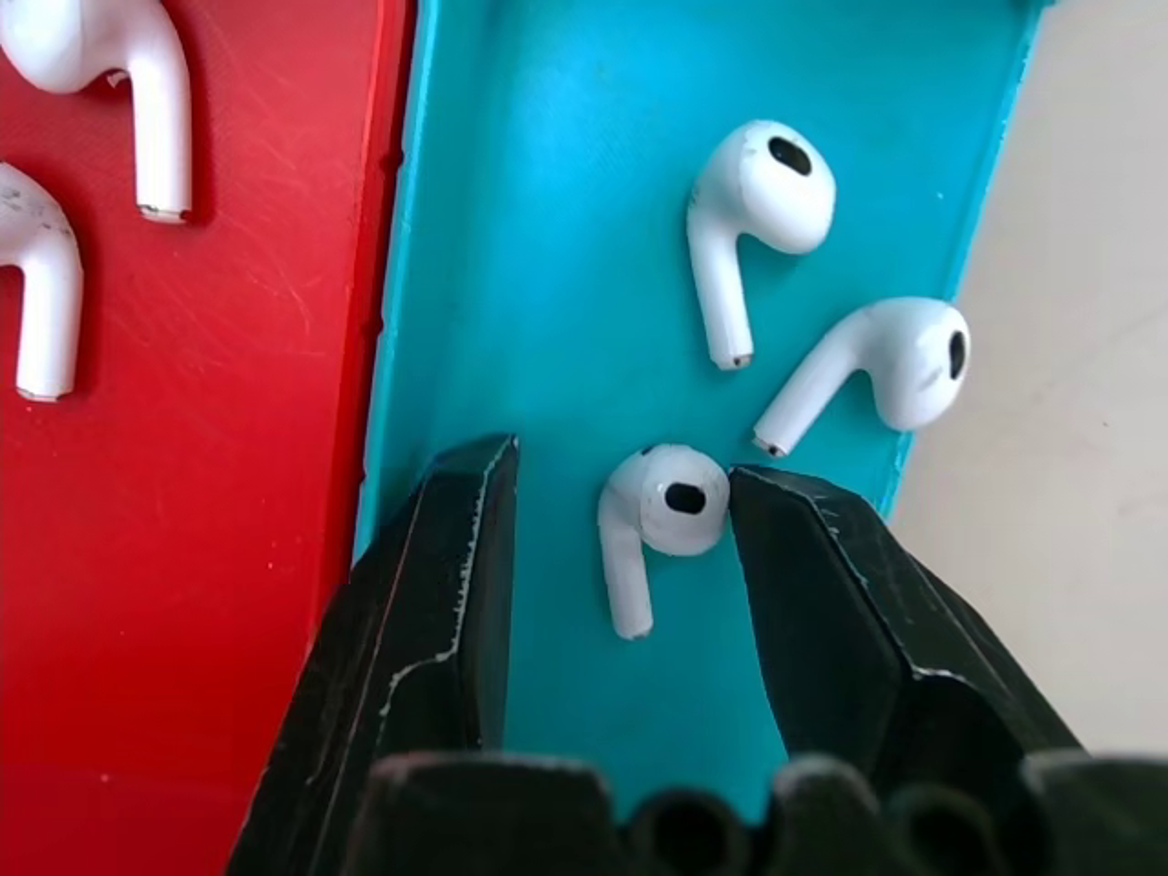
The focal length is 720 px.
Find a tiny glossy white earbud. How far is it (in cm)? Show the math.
Pixel: (667, 497)
Edges: (607, 584), (704, 456)
Size in the image = √((704 - 607)² + (584 - 456)²) = 161 px
True size ≈ 2.3 cm
Depth = focal length × true size / size in the image = 720 × 2.3 / 161 = 10.3 cm
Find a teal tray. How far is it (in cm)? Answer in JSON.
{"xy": [566, 119], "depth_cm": 9.7}
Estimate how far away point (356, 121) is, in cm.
9.1
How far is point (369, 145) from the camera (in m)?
0.077
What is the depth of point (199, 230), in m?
0.092
